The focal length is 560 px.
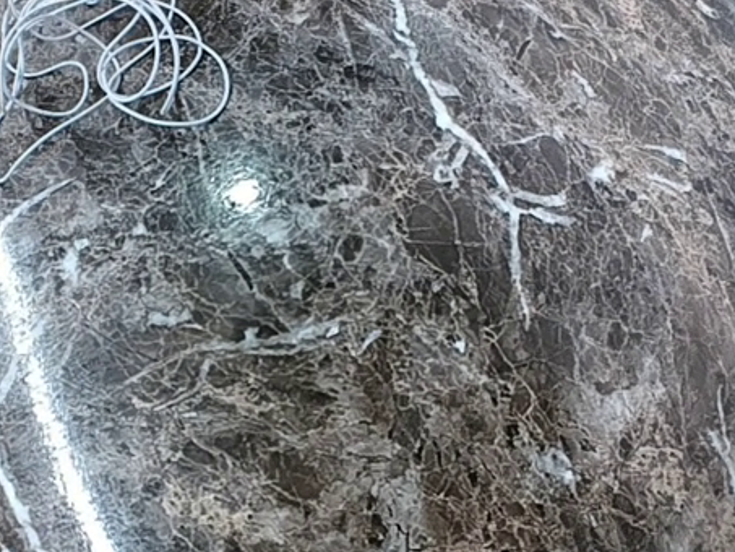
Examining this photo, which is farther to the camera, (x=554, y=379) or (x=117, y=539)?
(x=554, y=379)

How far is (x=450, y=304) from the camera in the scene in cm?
19.6

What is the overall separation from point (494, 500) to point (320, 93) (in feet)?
0.557

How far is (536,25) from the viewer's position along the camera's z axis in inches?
9.70

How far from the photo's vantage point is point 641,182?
0.723 feet

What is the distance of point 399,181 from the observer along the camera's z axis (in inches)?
8.31

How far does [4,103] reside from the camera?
21.6 centimetres

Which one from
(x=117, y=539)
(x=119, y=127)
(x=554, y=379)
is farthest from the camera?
(x=119, y=127)

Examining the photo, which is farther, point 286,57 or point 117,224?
point 286,57

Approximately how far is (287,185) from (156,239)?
53 millimetres

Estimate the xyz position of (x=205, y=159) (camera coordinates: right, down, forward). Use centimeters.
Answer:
(-6.3, -4.6, 20.9)

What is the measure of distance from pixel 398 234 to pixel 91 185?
0.123m

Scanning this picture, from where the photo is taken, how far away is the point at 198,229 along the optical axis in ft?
0.653

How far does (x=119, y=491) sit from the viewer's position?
0.165 meters

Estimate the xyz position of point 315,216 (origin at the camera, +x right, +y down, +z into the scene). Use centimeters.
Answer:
(-1.9, -2.2, 20.4)

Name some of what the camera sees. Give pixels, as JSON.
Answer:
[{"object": "white cable", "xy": [98, 51]}]

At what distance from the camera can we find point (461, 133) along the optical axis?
220mm

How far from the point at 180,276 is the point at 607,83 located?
0.208 metres
